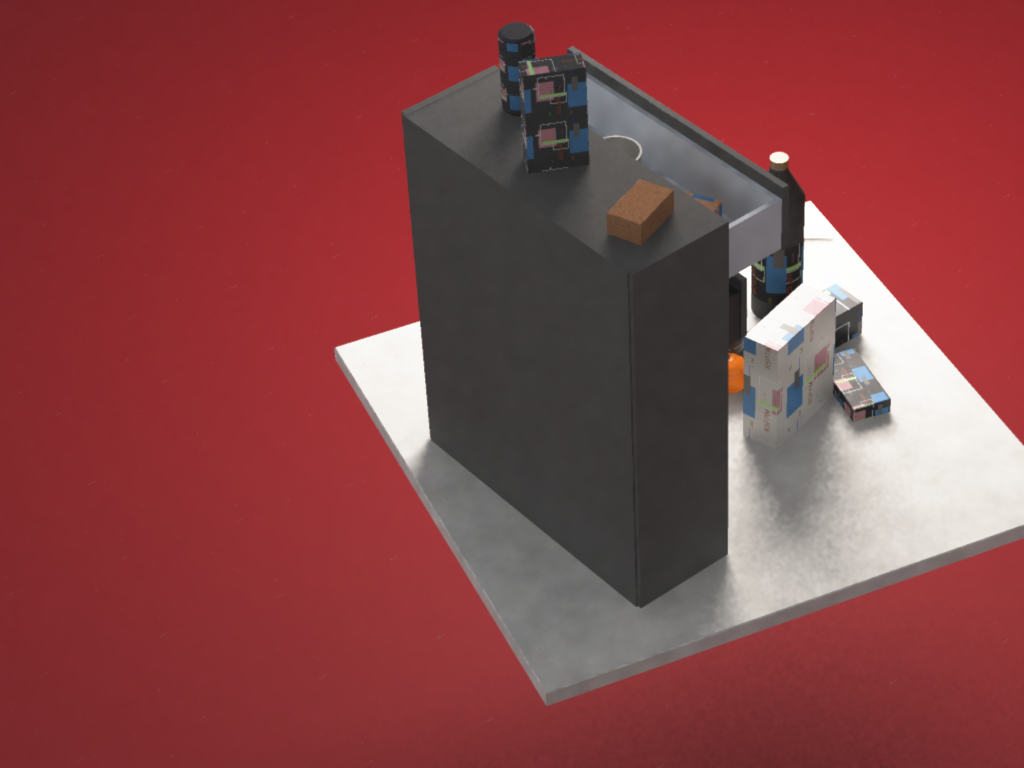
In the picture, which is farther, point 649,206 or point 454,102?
point 454,102

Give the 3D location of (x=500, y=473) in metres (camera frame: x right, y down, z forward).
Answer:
(-0.018, 0.140, 4.482)

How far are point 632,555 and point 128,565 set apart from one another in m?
1.53

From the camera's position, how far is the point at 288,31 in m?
6.86

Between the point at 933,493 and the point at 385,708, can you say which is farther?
the point at 385,708

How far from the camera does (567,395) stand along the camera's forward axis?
419.2cm

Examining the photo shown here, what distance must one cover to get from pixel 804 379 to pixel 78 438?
1.82m

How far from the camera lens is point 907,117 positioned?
254.78 inches

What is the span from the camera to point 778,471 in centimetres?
453.2

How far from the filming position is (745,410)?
4562 millimetres

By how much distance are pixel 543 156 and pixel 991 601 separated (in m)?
1.66

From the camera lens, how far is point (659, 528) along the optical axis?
4.24 metres

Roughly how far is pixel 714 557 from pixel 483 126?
758 millimetres

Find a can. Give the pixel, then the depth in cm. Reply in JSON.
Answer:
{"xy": [510, 54], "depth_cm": 411.9}

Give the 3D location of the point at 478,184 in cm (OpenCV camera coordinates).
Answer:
(-4.8, -28.7, 412.0)

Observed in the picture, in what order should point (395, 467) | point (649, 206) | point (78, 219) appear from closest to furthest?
point (649, 206), point (395, 467), point (78, 219)

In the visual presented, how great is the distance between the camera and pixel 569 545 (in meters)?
4.40

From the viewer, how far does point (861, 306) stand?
4738 mm
